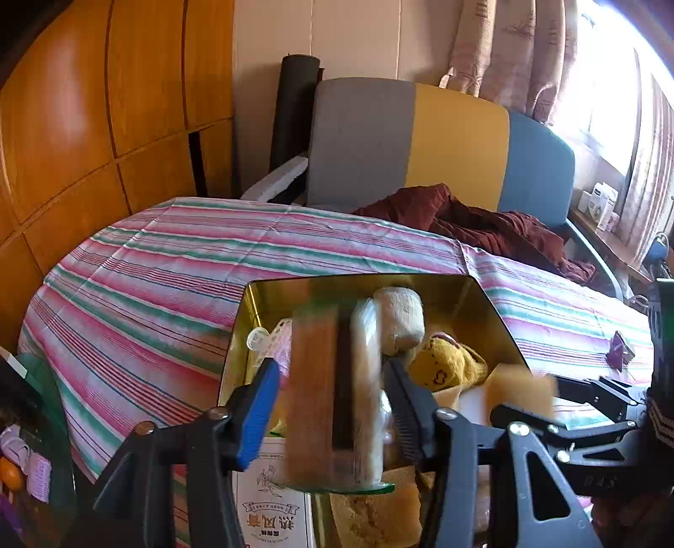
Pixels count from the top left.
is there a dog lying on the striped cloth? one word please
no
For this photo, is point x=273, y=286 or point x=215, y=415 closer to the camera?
point x=215, y=415
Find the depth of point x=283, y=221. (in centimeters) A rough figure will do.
49
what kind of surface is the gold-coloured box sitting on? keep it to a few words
a striped pink, white and green cloth
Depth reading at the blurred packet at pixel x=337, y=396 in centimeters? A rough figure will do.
10
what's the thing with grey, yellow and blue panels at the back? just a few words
a padded headboard or seat back
